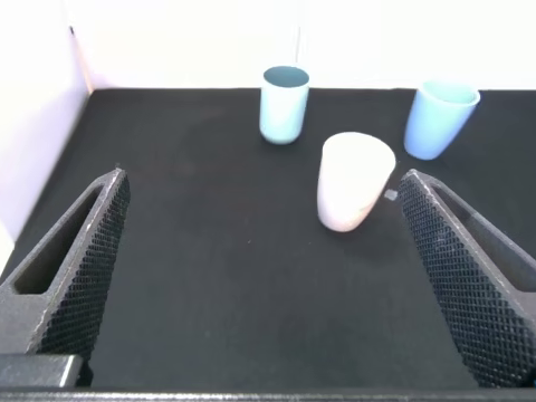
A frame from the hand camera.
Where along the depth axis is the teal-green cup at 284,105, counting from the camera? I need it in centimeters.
51.4 cm
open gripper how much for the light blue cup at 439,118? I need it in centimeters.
7.2 cm
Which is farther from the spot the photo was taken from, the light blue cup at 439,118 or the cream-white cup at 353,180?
the light blue cup
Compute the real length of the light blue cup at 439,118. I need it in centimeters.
11.3 cm
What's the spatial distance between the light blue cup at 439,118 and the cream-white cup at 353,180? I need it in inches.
8.0 in
